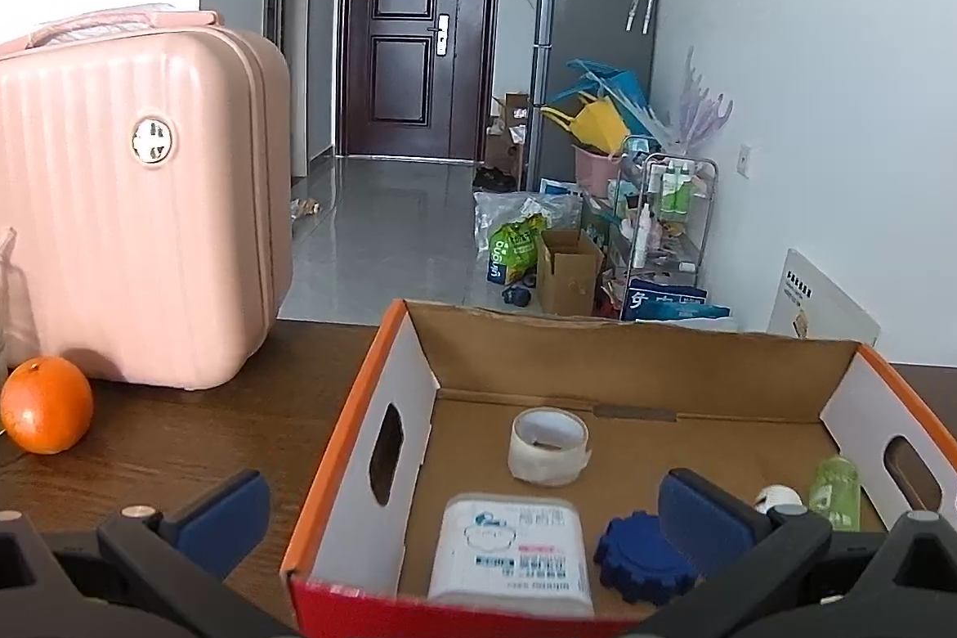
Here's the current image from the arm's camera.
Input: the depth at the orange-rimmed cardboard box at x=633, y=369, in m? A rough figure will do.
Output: 0.39 metres.
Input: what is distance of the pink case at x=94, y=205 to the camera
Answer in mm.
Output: 310 millimetres.
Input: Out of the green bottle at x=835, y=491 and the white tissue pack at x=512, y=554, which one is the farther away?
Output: The green bottle.
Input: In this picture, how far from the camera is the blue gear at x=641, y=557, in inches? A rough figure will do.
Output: 10 inches.
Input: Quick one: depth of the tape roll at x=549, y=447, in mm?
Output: 346 millimetres.
